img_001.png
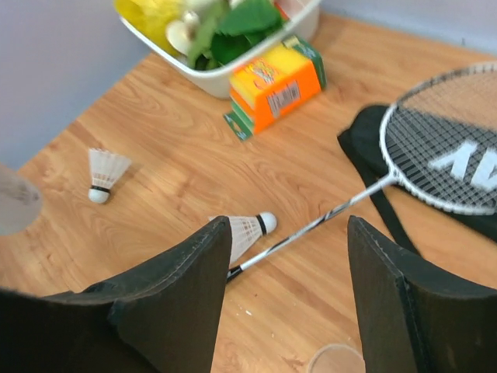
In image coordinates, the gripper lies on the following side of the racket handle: left.
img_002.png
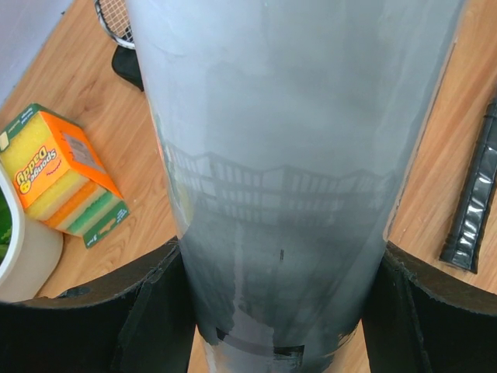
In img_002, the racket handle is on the right.
